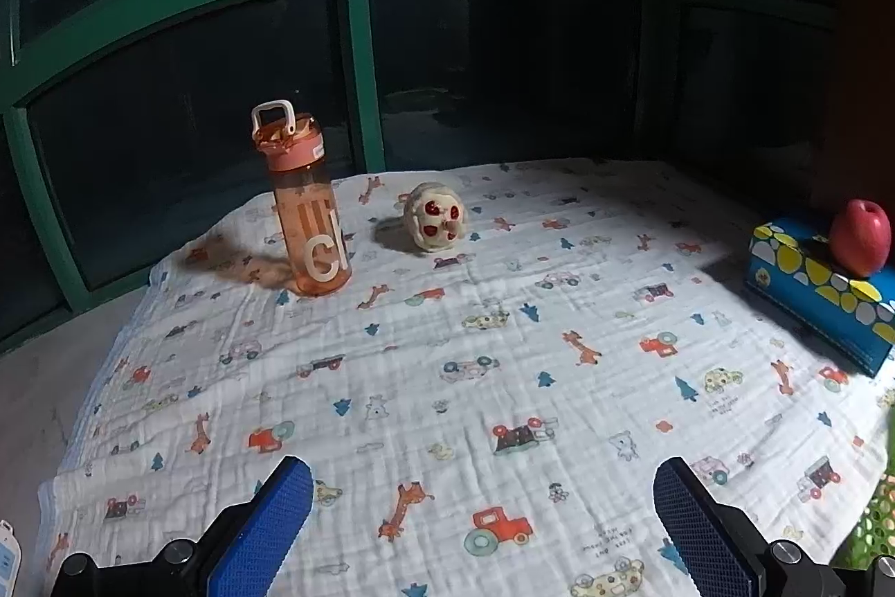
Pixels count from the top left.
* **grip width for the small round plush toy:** 76 mm
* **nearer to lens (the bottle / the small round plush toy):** the bottle
